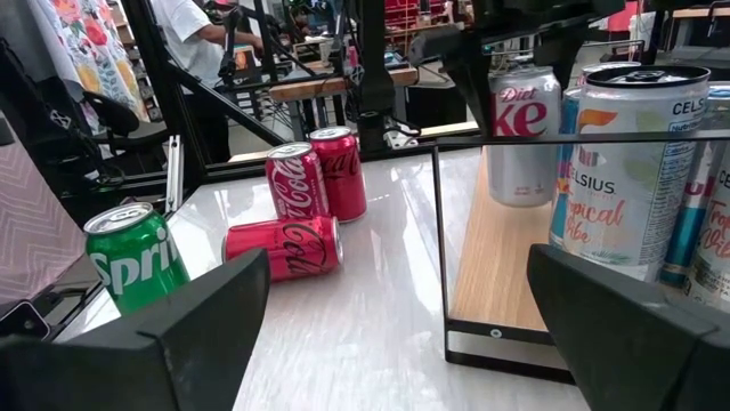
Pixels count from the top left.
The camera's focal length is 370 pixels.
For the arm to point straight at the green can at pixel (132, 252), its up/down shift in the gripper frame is 90mm down.
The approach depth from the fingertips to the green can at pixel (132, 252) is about 183mm.
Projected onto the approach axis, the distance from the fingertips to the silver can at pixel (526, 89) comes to 231mm.
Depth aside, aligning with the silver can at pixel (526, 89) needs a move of 127mm right and 38mm up.
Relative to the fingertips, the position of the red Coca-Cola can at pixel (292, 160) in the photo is higher.
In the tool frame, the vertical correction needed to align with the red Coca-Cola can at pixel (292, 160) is 42mm down.
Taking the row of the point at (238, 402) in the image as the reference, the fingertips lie above it.
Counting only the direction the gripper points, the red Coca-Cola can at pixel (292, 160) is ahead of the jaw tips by 313mm.
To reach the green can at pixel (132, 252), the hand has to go left.
